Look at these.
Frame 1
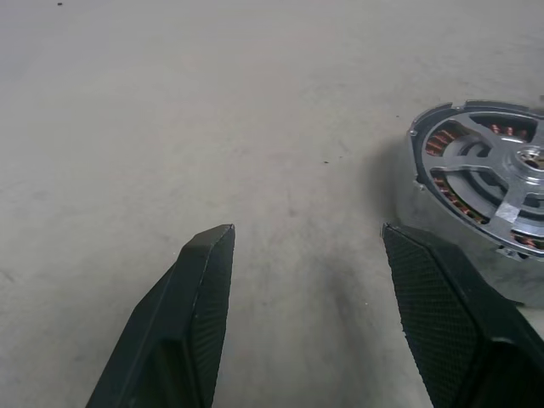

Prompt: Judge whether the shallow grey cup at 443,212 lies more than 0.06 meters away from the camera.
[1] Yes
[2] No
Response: 1

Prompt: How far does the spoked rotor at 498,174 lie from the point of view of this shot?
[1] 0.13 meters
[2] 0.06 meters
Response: 1

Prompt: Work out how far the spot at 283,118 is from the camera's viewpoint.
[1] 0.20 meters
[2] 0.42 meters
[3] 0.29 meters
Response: 1

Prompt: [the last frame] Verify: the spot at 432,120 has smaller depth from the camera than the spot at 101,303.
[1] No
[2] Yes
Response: 1

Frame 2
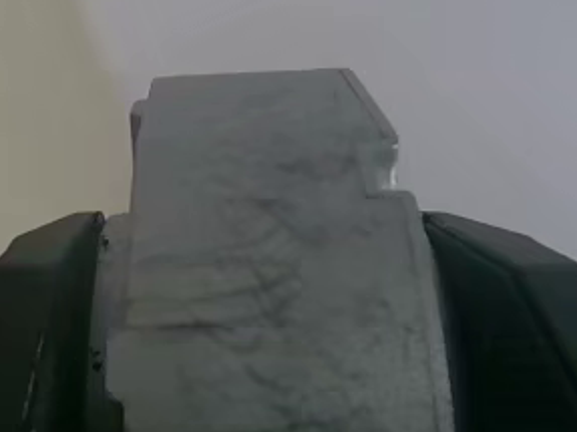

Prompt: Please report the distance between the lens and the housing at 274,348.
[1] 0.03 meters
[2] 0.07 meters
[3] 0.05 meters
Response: 2

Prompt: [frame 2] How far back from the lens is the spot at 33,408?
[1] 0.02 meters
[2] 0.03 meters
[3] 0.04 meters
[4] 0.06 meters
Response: 4

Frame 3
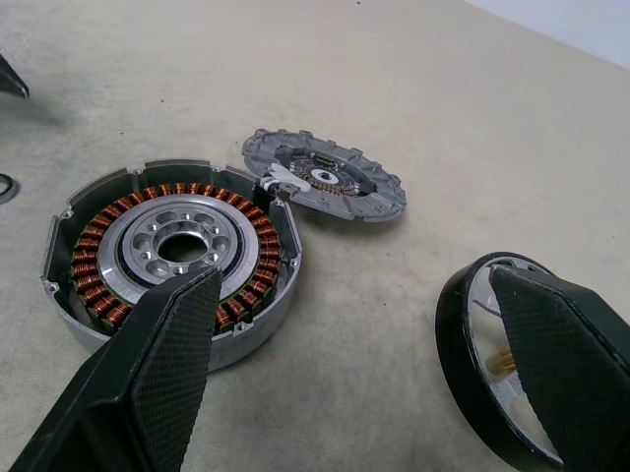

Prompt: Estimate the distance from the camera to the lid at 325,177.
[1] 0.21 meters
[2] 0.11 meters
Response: 1

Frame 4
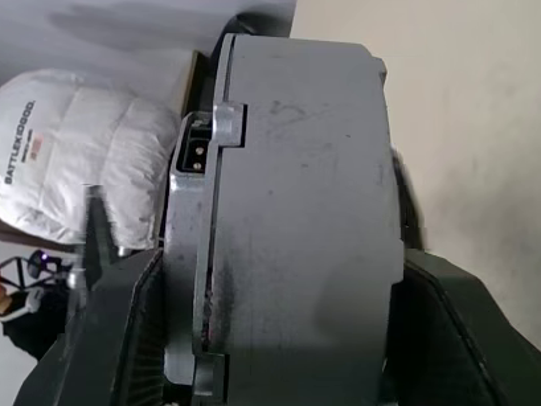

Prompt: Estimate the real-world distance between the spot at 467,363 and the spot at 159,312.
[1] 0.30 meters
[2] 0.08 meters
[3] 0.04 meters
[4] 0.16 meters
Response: 3

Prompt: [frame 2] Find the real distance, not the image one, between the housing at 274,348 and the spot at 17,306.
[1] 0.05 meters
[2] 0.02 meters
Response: 2

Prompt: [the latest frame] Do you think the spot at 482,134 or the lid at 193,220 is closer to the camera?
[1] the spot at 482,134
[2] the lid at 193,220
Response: 2

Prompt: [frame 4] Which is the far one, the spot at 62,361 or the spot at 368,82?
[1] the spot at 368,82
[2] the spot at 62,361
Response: 1

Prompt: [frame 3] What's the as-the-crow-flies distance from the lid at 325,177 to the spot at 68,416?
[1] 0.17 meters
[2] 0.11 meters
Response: 1

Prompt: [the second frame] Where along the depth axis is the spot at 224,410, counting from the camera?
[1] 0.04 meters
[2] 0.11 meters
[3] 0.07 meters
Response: 3

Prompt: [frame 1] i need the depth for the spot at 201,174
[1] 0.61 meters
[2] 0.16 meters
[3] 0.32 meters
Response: 2

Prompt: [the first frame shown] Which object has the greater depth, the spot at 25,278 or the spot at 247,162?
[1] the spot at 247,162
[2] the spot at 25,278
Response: 1

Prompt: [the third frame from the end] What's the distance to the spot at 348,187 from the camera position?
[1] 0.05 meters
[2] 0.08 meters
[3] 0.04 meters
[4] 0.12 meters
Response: 2

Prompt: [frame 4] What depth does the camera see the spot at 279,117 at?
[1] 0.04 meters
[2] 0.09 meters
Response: 2

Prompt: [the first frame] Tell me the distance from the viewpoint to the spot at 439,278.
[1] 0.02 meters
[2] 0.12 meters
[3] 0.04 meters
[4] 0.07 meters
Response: 4

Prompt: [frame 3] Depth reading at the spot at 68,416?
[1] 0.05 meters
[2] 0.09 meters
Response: 1

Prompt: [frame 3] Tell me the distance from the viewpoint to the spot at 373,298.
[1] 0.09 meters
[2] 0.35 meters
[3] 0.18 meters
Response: 3

